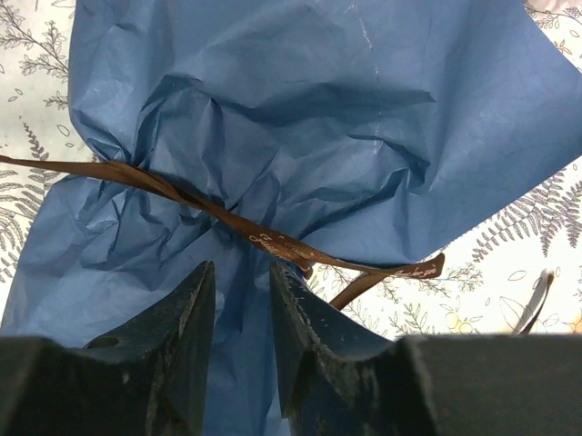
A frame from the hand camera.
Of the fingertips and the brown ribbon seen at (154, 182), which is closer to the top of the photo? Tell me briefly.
The brown ribbon seen at (154, 182) is closer to the top edge than the fingertips.
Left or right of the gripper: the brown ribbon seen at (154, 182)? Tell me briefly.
To center on the brown ribbon seen at (154, 182), the arm must translate left.
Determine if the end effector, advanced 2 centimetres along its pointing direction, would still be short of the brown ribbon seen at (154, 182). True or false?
True.
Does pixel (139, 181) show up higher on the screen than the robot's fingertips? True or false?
True.
